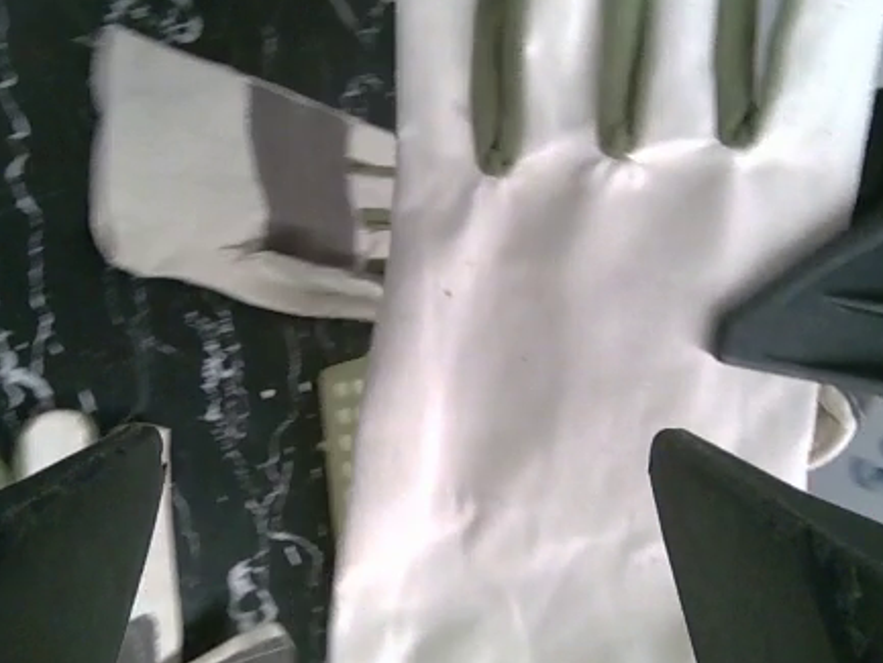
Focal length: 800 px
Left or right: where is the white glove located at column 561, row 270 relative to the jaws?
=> Right
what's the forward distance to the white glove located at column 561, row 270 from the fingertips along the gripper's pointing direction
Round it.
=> Approximately 7 cm
